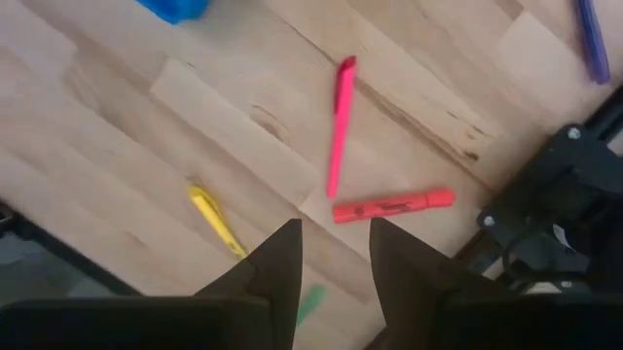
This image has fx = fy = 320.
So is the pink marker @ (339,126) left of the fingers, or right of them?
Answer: right
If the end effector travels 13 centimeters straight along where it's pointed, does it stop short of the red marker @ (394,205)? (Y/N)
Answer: Y
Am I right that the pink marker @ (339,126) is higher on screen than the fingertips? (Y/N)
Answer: Y
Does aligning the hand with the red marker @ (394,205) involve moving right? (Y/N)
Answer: Y
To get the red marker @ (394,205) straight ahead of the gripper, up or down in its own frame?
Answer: down
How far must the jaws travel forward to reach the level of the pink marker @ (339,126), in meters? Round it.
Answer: 0.21 meters
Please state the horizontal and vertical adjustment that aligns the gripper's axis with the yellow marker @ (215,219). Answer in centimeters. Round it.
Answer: 11 centimeters to the left / 10 centimeters down
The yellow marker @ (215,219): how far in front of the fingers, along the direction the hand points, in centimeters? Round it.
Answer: 20 centimeters
